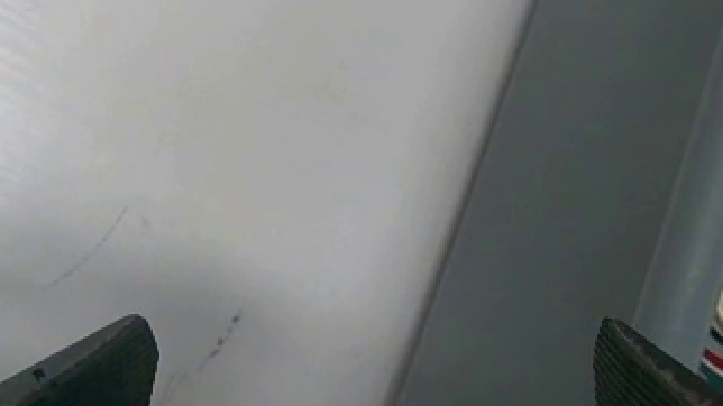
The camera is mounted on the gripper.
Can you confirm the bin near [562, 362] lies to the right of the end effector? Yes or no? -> Yes
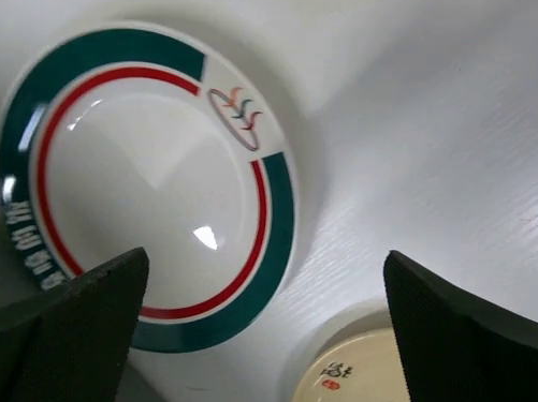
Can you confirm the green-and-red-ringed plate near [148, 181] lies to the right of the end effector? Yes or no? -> No
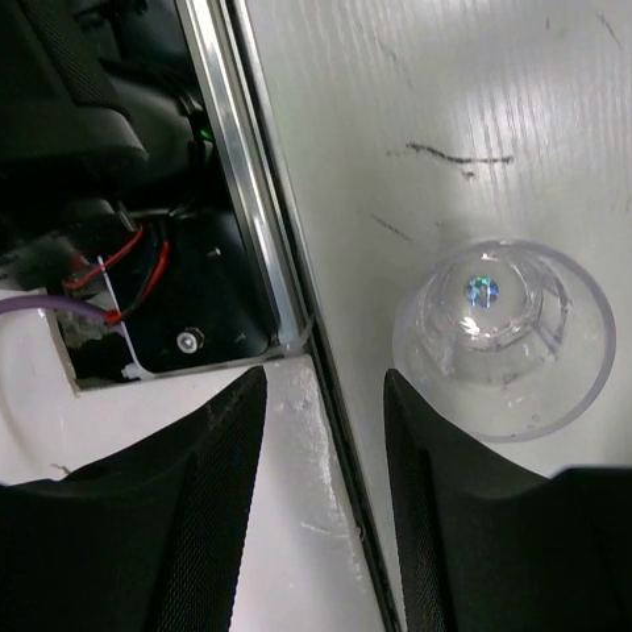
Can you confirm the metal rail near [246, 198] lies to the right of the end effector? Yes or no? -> No
